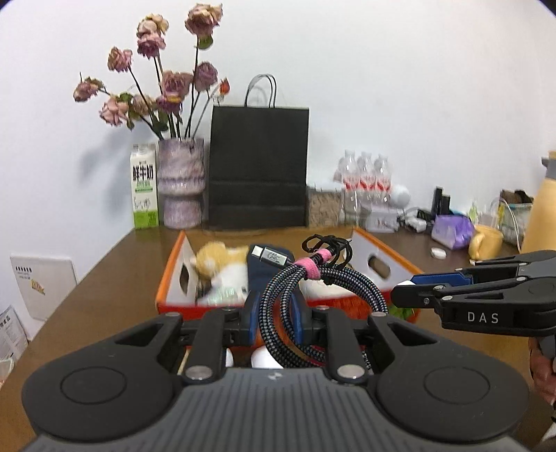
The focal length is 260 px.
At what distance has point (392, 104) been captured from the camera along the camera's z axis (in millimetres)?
743

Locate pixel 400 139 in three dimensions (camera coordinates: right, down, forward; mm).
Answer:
(431, -324, 785)

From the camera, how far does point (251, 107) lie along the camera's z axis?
2.010ft

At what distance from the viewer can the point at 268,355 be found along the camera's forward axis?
249 millimetres

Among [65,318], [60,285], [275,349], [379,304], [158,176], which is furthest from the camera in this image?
[60,285]

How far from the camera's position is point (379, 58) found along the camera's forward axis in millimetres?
683

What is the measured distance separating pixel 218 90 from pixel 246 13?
14.97 inches

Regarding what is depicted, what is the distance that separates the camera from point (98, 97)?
60.9cm

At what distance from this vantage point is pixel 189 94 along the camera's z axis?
0.65 meters

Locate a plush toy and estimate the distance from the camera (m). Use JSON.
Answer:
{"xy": [217, 261], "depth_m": 0.388}

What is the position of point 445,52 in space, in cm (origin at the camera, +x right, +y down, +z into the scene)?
(67.8, -72.4, 68.1)

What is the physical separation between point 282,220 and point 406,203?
43.9cm

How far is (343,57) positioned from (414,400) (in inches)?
35.00

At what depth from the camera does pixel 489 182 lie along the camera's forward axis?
0.90 m

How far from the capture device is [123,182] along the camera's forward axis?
715 millimetres

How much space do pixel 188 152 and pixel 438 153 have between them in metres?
0.88

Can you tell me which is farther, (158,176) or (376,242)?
(158,176)

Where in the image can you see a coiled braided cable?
[323,288]

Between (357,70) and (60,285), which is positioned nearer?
(357,70)
